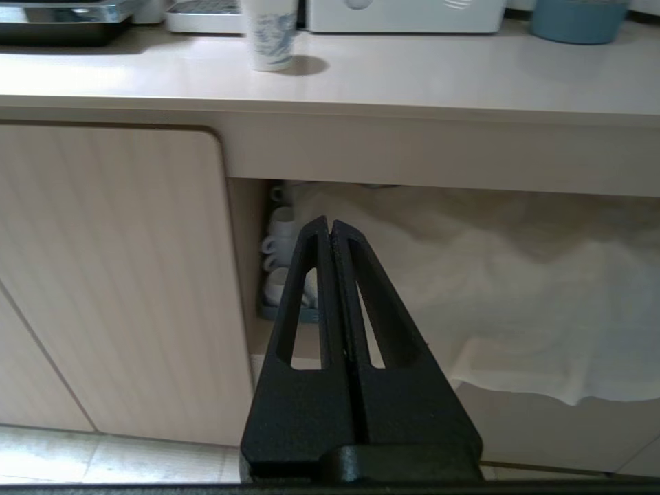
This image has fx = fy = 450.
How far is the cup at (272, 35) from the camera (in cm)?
53.6
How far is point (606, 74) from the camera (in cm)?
54.6
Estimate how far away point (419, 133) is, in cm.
50.0
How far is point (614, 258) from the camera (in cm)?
73.0
